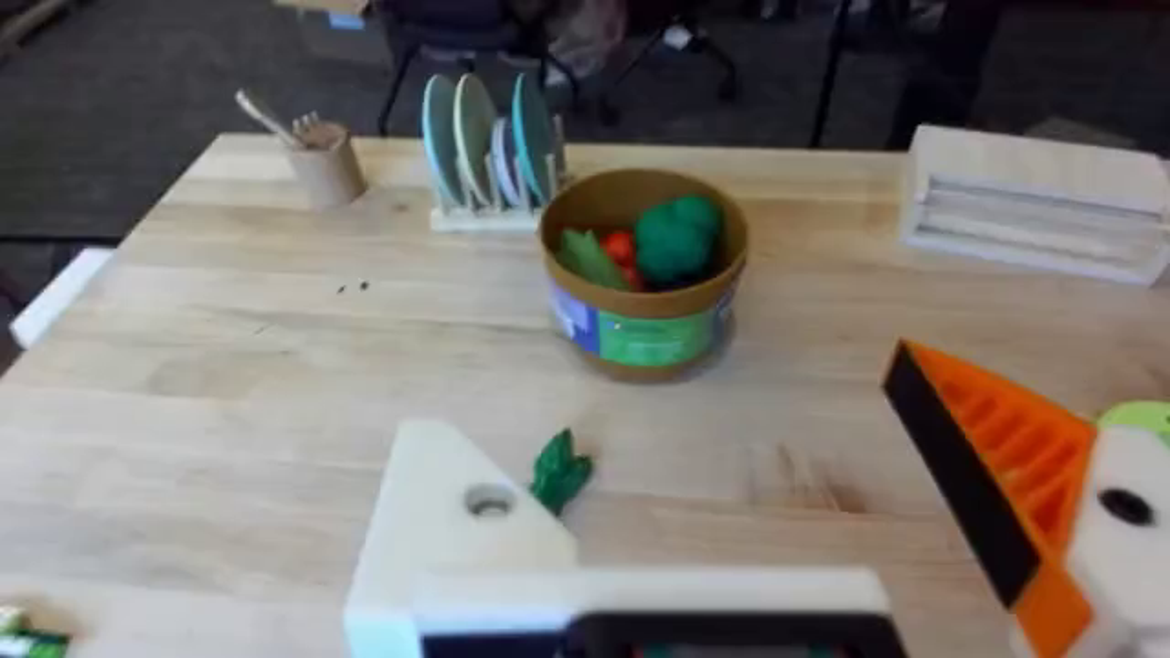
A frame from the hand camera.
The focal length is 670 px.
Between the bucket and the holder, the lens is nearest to the bucket.
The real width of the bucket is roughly twelve centimetres.
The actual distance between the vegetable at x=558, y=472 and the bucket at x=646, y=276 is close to fifteen centimetres.
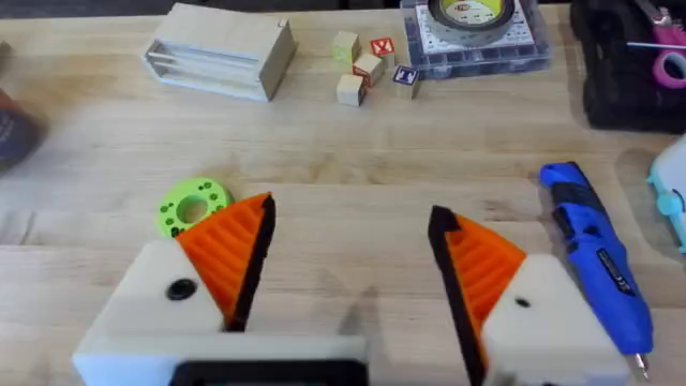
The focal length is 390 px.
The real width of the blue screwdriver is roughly five centimetres.
